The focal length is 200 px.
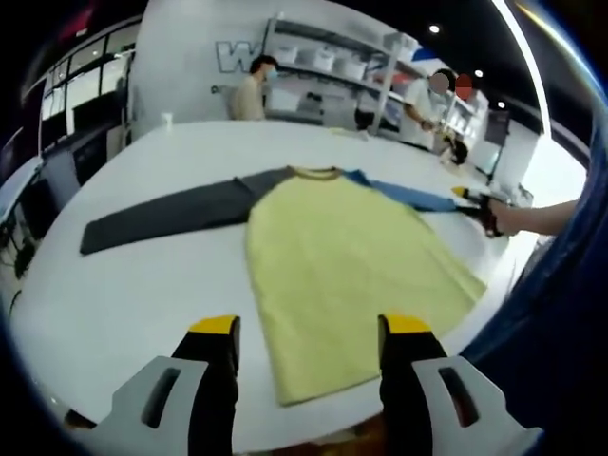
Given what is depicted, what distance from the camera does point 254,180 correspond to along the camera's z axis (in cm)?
39.6

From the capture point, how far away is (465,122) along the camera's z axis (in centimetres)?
288.0

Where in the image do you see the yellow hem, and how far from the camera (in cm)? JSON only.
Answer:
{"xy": [328, 385], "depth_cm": 13.7}

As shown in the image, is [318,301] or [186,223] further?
[186,223]

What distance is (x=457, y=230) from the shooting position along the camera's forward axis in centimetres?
41.6

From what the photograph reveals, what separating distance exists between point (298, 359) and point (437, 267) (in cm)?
26.7

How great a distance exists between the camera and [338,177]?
0.483 meters

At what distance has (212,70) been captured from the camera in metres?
1.733

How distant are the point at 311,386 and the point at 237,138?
0.745 meters

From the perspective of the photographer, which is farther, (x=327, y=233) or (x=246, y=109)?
(x=246, y=109)

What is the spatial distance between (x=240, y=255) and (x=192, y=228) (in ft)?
0.294

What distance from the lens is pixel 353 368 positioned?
0.153 m

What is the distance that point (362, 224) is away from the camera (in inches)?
13.41

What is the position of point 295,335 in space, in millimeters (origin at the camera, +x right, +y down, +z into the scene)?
(-12, 102, 172)

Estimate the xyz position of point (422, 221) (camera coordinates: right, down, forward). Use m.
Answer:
(0.247, -0.013, 0.392)

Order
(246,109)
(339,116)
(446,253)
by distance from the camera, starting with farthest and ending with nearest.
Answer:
(339,116) → (246,109) → (446,253)

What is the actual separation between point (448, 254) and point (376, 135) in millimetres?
2479

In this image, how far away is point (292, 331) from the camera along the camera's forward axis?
17.6cm
